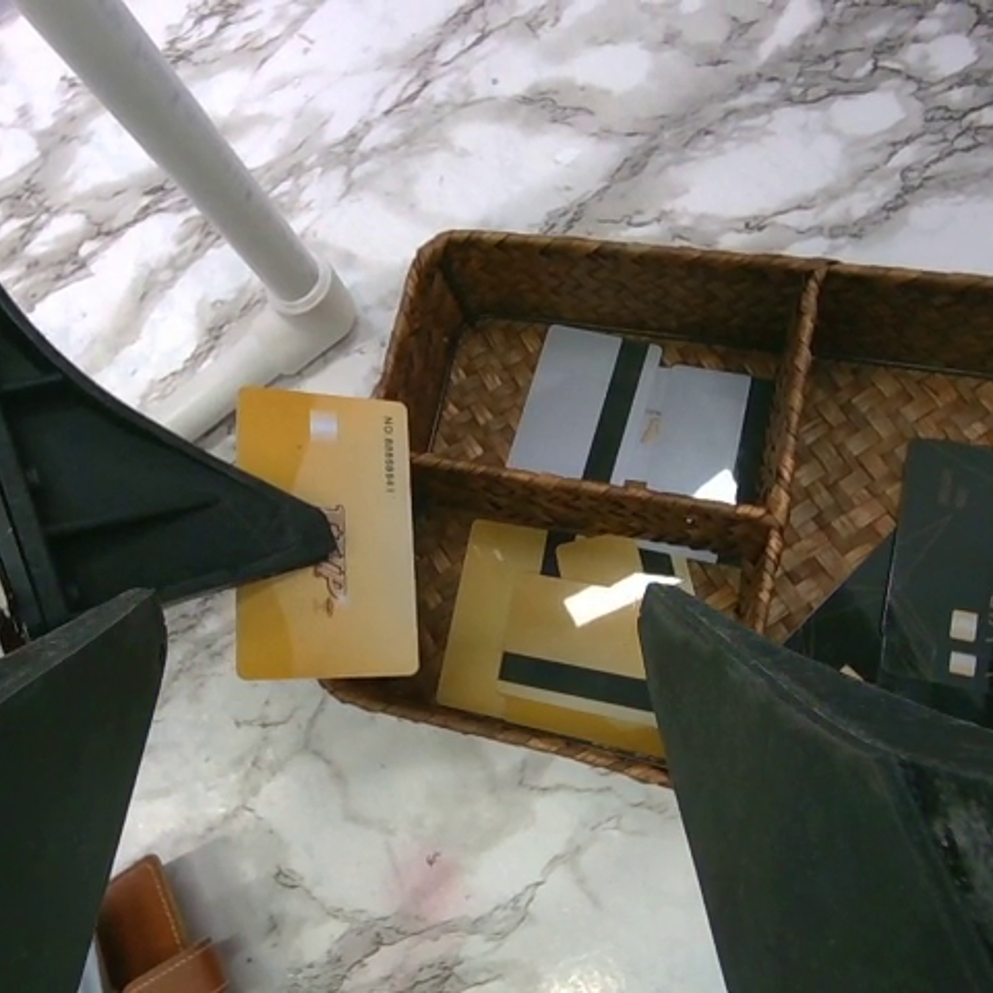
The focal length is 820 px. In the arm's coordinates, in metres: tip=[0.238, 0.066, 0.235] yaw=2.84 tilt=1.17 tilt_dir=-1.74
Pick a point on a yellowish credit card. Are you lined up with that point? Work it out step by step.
Yellowish credit card: pixel (336, 619)
Going straight down, the gripper lands at: (559, 678)
Offset right in the picture ≈ -0.045 m
Offset up in the picture ≈ 0.009 m
Picture right, in the arm's axes = (cos(yaw), sin(yaw)) = (cos(2.84), sin(2.84)) = (-0.955, 0.297)
Picture up, in the arm's axes = (-sin(yaw), cos(yaw)) = (-0.297, -0.955)
Move = offset right × picture right + offset up × picture up = -0.045 × (-0.955, 0.297) + 0.009 × (-0.297, -0.955) = (0.040, -0.022) m
Goal = tip + move = (0.238, 0.066) + (0.040, -0.022) = (0.278, 0.044) m
Distance to move = √(0.040² + (-0.022)²) = 0.046 m
Lined up (within 0.02 m)? 0.046 ≥ 0.02, so no
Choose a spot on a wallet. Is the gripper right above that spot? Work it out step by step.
Wallet: pixel (147, 952)
Going straight down, the gripper lands at: (559, 678)
Offset right in the picture ≈ -0.174 m
Offset up in the picture ≈ -0.112 m
Picture right, in the arm's axes = (cos(yaw), sin(yaw)) = (cos(2.84), sin(2.84)) = (-0.955, 0.297)
Picture up, in the arm's axes = (-sin(yaw), cos(yaw)) = (-0.297, -0.955)
Move = offset right × picture right + offset up × picture up = -0.174 × (-0.955, 0.297) + (-0.112) × (-0.297, -0.955) = (0.199, 0.055) m
Goal = tip + move = (0.238, 0.066) + (0.199, 0.055) = (0.437, 0.121) m
Distance to move = √(0.199² + 0.055²) = 0.206 m
Lined up (within 0.02 m)? 0.206 ≥ 0.02, so no
